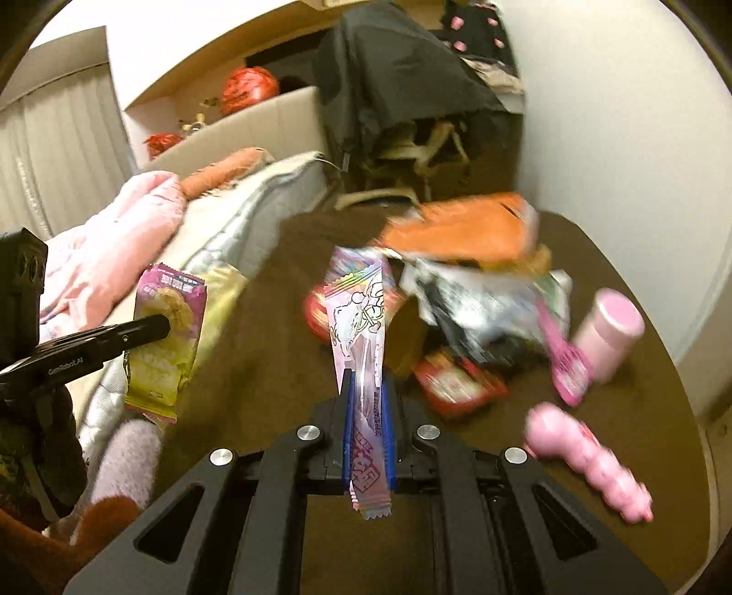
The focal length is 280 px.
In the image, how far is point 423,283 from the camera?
0.24 meters

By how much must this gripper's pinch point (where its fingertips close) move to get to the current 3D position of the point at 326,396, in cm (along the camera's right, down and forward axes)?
(-3.4, 3.6, 9.4)

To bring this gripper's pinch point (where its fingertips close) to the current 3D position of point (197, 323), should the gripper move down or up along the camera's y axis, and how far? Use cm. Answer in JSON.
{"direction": "up", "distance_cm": 2.5}

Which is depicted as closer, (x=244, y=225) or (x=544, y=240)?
(x=544, y=240)

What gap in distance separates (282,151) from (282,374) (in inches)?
50.05

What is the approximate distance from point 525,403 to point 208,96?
8.012 ft

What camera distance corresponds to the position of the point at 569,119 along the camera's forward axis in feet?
1.81

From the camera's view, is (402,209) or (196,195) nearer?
(402,209)

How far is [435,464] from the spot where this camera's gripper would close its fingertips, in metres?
0.07

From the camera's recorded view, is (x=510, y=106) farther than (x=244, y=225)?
Yes

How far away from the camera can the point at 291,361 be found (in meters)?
0.26

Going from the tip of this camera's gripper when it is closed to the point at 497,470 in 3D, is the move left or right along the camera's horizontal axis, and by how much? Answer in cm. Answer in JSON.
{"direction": "right", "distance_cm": 3.4}

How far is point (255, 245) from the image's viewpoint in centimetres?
69.2

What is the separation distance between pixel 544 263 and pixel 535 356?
0.11 m

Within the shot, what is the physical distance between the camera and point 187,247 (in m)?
0.56

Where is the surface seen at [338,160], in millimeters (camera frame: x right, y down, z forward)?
(-135, -706, 1229)

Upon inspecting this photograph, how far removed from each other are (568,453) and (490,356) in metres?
0.10

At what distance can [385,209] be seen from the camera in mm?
453

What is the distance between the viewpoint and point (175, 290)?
169mm

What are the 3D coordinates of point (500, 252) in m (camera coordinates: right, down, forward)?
(0.108, -0.045, 0.207)

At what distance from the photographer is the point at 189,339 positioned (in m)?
0.18

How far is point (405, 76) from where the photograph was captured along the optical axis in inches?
26.84

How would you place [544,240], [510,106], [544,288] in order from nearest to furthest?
[544,288] < [544,240] < [510,106]

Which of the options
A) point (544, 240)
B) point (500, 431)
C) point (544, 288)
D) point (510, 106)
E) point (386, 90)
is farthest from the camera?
point (510, 106)

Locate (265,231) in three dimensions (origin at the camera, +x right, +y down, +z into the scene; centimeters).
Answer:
(-28.6, -21.4, 74.4)

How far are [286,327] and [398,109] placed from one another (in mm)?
830

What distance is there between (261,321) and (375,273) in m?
0.21
